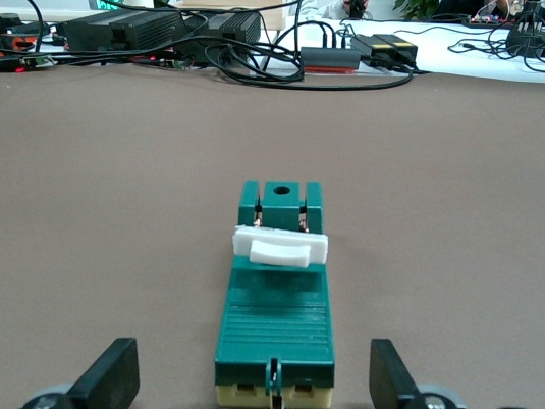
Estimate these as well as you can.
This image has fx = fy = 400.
the surface at (442, 36) depth:
926 mm
the surface at (372, 173) depth:
319 mm
the surface at (293, 67) depth:
610 mm
the surface at (54, 345) depth:
178 mm
the surface at (160, 142) depth:
372 mm
the surface at (154, 313) depth:
193 mm
